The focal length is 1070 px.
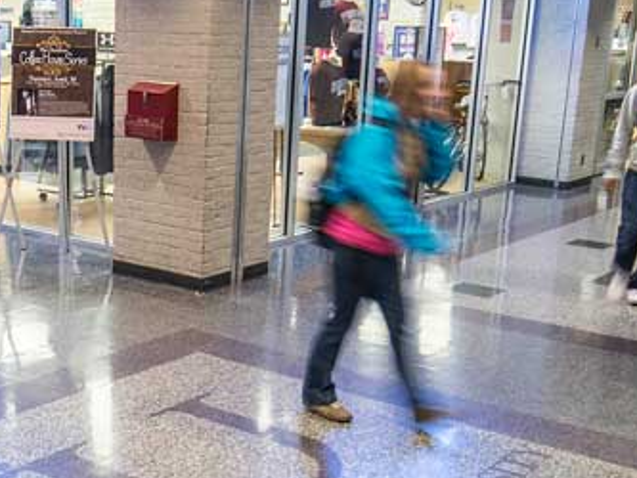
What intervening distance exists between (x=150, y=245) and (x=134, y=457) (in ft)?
8.96

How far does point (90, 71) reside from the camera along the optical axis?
6308 millimetres

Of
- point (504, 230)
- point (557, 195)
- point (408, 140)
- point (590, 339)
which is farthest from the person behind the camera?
point (557, 195)

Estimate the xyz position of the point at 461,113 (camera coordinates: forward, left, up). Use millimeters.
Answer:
(10010, -1254, 1127)

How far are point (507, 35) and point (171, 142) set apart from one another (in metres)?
5.10

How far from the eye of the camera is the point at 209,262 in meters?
6.20

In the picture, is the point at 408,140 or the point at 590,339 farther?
the point at 590,339

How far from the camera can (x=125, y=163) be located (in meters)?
6.32

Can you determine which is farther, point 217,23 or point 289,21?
point 289,21

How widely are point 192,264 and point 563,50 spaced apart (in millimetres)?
5492

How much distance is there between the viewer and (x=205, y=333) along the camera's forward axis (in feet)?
17.5

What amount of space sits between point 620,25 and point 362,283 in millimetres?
8735

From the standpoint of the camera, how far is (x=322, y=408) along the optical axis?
424cm

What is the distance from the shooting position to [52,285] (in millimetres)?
6122

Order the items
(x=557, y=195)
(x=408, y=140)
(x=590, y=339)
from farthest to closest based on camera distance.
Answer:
(x=557, y=195), (x=590, y=339), (x=408, y=140)

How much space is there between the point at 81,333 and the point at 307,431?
1603 millimetres

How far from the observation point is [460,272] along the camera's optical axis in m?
6.96

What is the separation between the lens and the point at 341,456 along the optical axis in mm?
3883

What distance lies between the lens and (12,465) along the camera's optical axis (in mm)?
3596

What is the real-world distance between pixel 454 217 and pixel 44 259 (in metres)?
3.58

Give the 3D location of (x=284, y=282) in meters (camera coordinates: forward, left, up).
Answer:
(6.52, 0.23, -0.26)

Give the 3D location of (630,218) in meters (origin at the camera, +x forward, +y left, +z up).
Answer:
(6.32, -1.72, 0.11)
